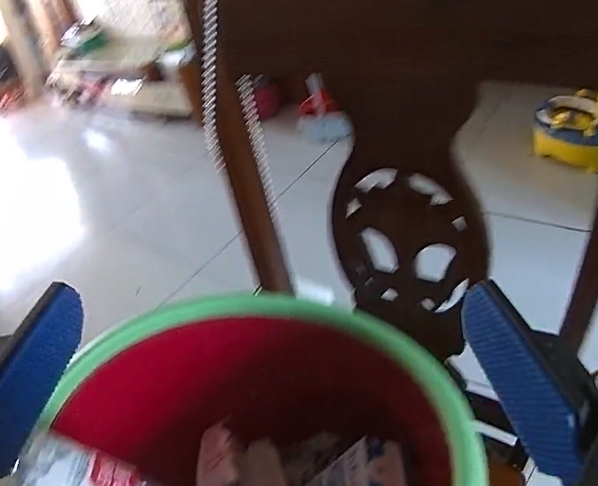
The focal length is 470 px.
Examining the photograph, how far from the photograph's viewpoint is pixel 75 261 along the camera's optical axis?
1.80 meters

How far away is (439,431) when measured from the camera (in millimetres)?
207

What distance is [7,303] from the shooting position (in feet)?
5.51

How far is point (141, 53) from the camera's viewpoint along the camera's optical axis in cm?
263.0

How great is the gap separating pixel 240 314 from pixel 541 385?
0.22 metres

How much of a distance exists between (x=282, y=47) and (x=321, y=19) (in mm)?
47

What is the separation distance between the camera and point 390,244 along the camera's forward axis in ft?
1.42

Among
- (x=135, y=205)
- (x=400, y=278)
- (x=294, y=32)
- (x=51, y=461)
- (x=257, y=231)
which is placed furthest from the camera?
(x=135, y=205)

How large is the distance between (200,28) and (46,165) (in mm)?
2718

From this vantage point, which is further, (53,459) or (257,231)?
(257,231)

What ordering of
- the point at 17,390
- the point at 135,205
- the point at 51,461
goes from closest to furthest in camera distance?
the point at 17,390
the point at 51,461
the point at 135,205

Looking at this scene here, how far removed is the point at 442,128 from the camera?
33.9 cm

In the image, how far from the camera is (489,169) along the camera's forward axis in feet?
5.08

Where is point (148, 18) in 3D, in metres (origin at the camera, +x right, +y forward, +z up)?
(-0.983, 2.690, 1.432)

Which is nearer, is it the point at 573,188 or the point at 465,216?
the point at 465,216

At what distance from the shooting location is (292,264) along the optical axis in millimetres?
1478

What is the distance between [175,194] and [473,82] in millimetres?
1808

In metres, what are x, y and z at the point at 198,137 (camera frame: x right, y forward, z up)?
(-0.518, 2.347, 0.536)

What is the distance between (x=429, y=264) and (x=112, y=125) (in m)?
2.87

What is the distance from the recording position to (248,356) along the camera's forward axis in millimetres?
303

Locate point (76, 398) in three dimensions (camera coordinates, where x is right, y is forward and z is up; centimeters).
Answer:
(-13.2, 25.5, -10.0)

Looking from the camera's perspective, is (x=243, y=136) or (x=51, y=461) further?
(x=243, y=136)

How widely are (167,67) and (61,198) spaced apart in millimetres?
916
